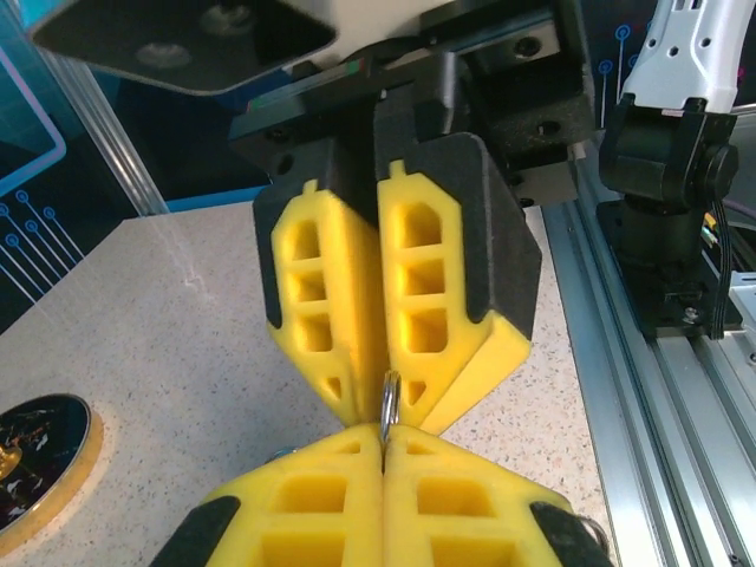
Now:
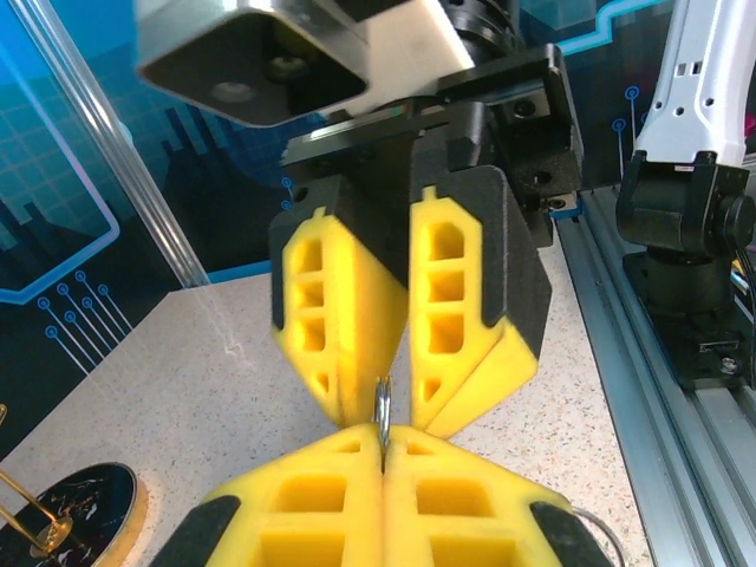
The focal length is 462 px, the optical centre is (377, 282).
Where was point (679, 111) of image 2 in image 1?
[673, 51]
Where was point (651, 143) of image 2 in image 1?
[641, 85]
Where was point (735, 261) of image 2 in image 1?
[707, 214]
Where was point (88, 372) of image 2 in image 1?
[35, 300]
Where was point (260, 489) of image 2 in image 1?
on the gripper
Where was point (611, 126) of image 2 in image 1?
[597, 68]
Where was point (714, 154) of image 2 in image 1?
[704, 101]
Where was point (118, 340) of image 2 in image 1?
[68, 268]
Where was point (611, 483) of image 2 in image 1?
[570, 424]
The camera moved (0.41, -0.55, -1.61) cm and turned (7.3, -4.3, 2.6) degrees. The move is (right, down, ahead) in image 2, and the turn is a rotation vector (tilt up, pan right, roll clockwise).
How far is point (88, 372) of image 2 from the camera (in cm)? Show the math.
In image 1: (35, 300)
Lens distortion: small
With the camera's turn undone = (35, 300) rotated by (-7.3, 4.3, -2.6) degrees = (84, 371)
Disparity in x = 84 - 88 = -4 px, too small to triangulate
Depth ~ 70.2 cm
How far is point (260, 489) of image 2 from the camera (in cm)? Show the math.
In image 1: it moves with the camera, so can't triangulate
Depth ~ 6.7 cm
